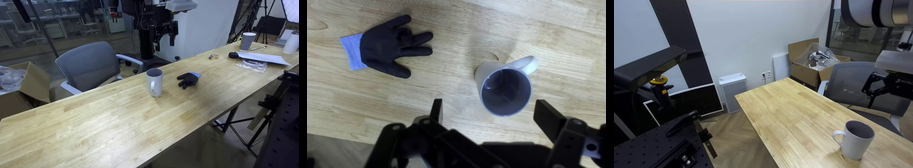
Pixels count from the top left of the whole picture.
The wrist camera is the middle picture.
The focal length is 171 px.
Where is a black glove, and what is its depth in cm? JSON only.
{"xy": [379, 47], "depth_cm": 35.7}
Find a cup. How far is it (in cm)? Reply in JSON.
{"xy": [505, 92], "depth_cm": 34.8}
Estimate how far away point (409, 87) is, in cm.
40.0
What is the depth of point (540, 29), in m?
0.372
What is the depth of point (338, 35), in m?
0.365
